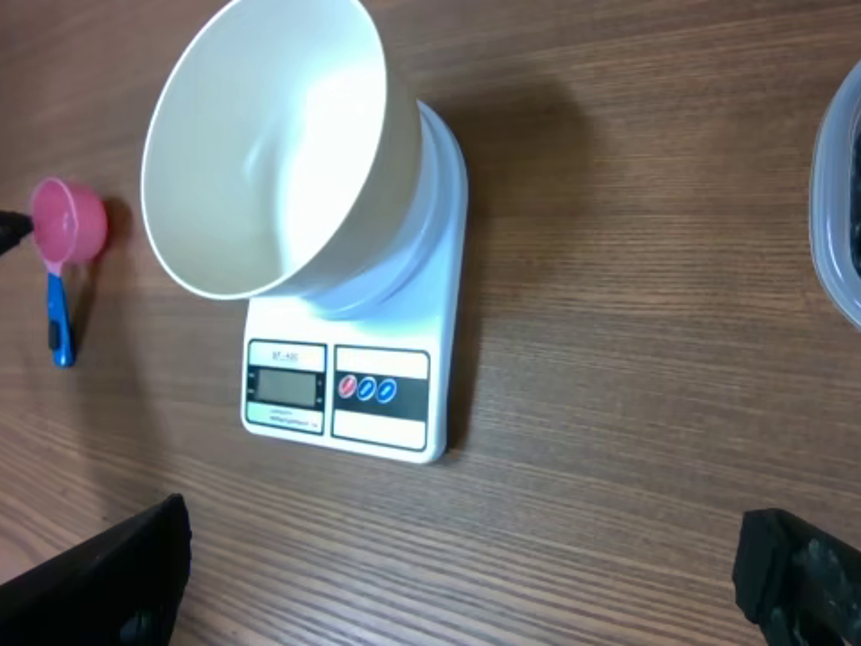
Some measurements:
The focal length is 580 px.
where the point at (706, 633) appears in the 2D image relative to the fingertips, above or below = below
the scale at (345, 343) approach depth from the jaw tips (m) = 0.235
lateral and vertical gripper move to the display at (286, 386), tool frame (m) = left: 0.119, down: 0.117
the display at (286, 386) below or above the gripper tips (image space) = above
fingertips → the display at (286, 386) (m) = 0.294
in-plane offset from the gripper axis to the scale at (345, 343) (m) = left: 0.077, down: 0.083
